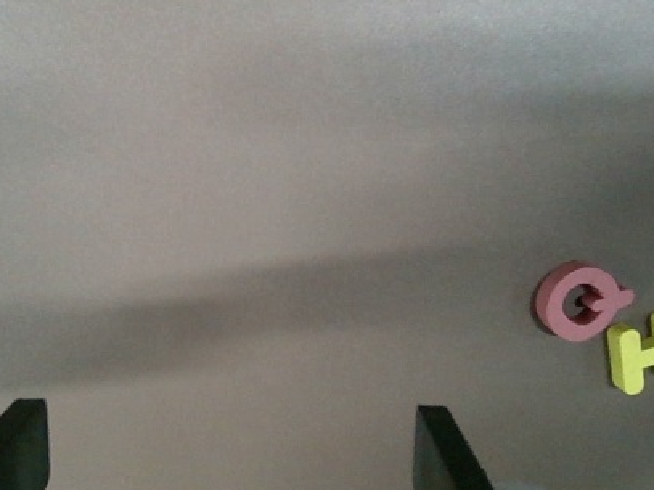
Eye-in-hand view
> To make more packing room between the gripper and the pink q-like letter, which direction should the pink q-like letter be pushed, as seen from the camera, left or right?
right
> Assuming x increases rightward, does the pink q-like letter have a larger x-coordinate than the image's centre pixel?
yes
